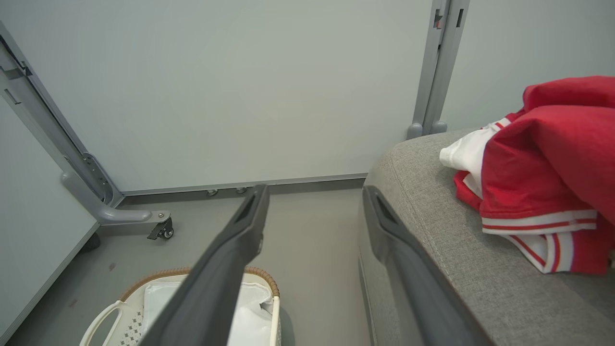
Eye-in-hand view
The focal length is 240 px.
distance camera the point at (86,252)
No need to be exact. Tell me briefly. Roughly 27in from the viewpoint.
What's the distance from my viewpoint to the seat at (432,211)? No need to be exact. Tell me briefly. 10in, roughly.
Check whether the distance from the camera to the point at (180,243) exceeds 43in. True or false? False.
